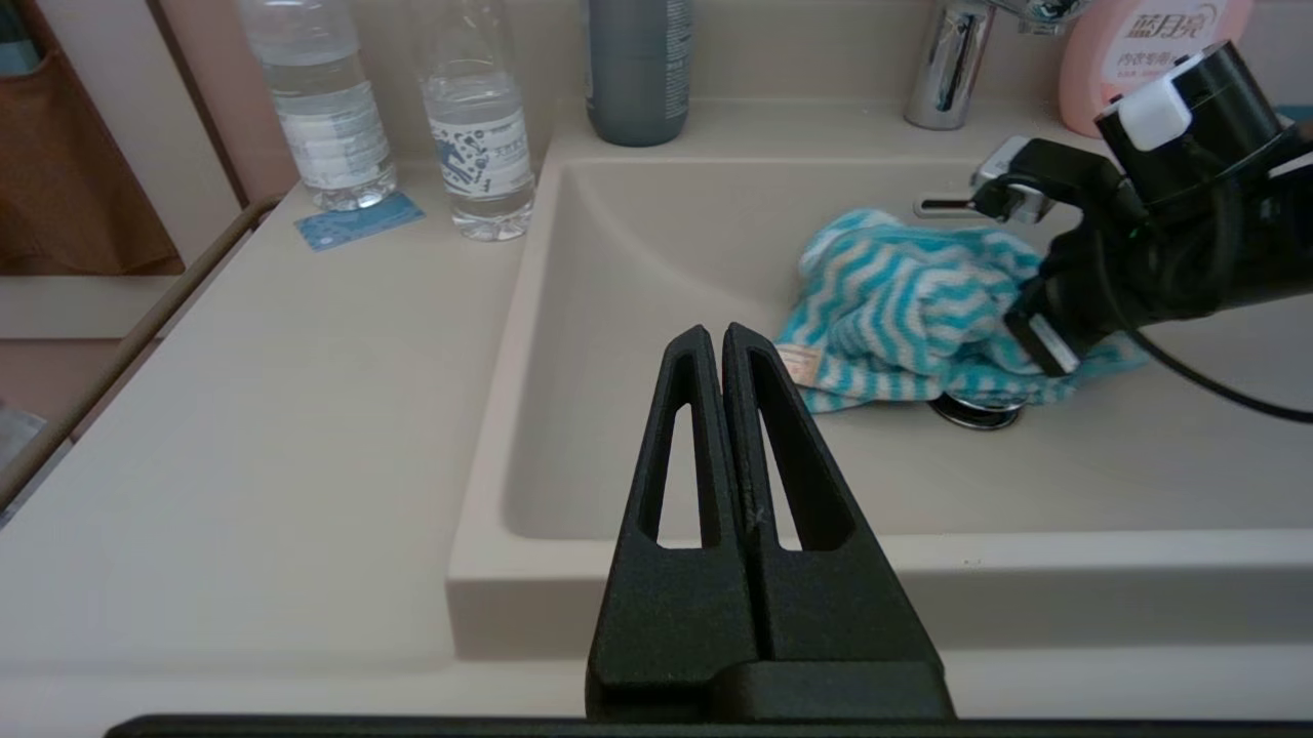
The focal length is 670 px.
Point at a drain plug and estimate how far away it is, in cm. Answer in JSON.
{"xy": [973, 410], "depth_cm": 43.0}
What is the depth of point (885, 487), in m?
0.39
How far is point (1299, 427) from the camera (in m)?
0.41
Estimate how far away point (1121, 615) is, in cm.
23.6
